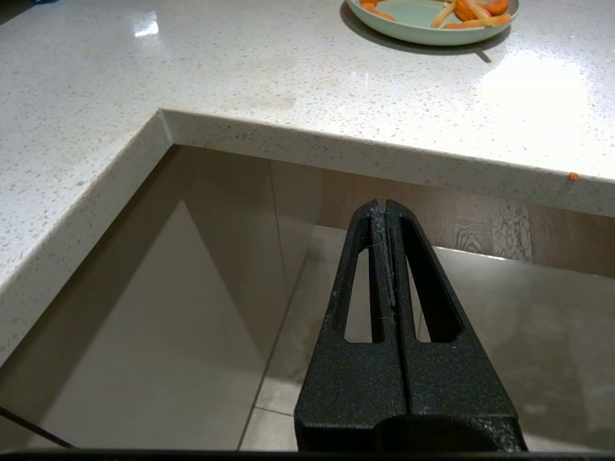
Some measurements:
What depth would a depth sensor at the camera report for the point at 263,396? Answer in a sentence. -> The camera is 1.050 meters from the point at 263,396.
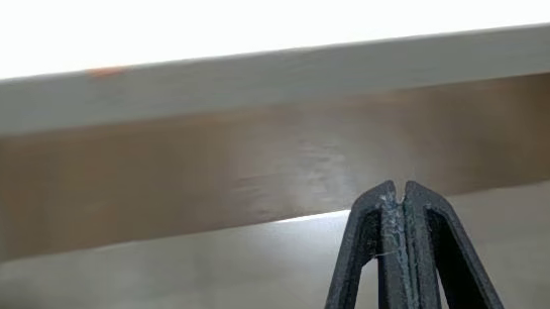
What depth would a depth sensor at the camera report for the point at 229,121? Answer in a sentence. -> The camera is 1.669 meters from the point at 229,121.
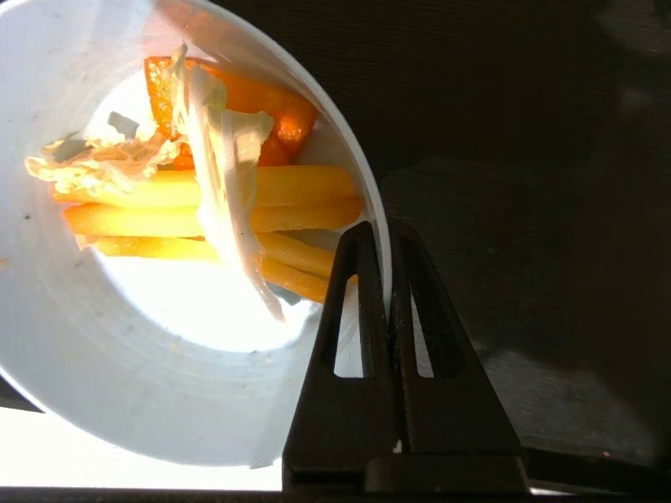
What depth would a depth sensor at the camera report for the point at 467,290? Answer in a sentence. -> The camera is 0.165 meters from the point at 467,290.
